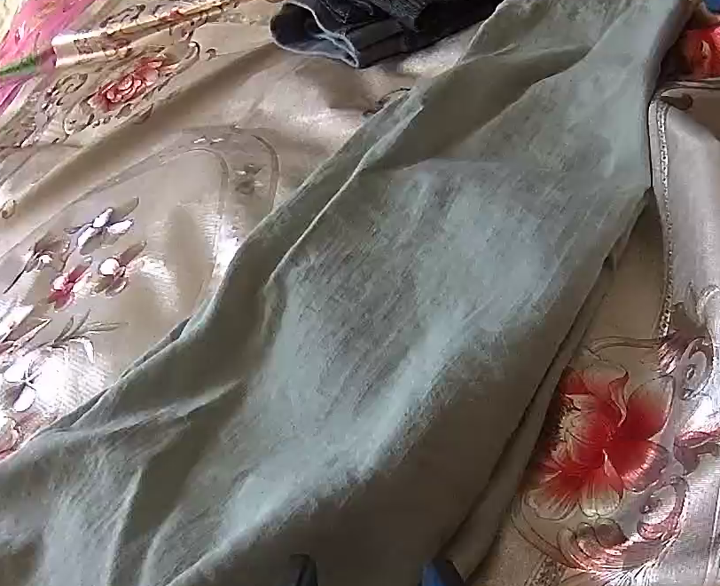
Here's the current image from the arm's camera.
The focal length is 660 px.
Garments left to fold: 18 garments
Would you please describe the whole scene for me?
A long, grayish-green piece of fabric, possibly a garment, lies across a shiny beige cover decorated with flowers and scrolls. Some dark, bunched-up cloth sits at the top, and the dark tips of what is probably the gripper show at the bottom edge.

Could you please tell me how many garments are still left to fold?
There are 18 garments left to fold.

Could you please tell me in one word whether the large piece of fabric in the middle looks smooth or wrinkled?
Wrinkled

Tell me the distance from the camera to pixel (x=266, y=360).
That's 25.2 centimeters.

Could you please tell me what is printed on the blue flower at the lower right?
The flower there is red, not blue.

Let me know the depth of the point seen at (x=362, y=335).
24.3 centimeters or so.

